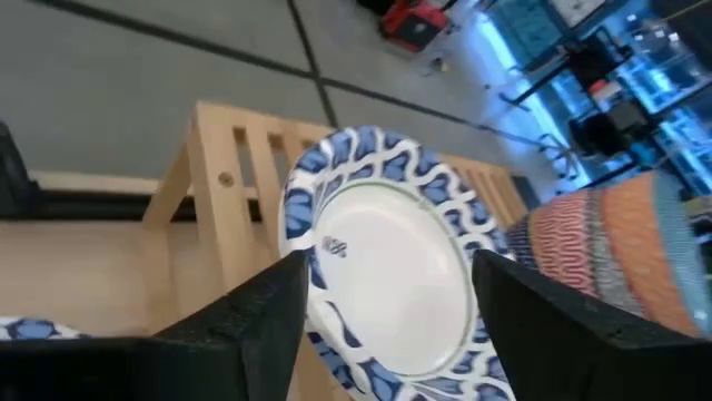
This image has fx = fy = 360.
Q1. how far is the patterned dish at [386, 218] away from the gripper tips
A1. around 146mm

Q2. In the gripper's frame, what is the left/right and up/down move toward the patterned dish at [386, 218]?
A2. right 9mm, down 42mm

